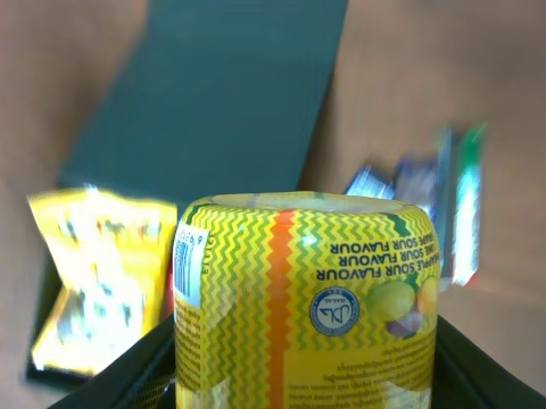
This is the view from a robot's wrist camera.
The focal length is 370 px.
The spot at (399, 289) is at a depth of 6.2 cm.
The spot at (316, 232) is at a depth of 6.0 cm.
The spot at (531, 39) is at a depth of 29.8 cm.
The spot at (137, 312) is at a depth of 31.3 cm.
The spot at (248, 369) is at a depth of 6.2 cm.
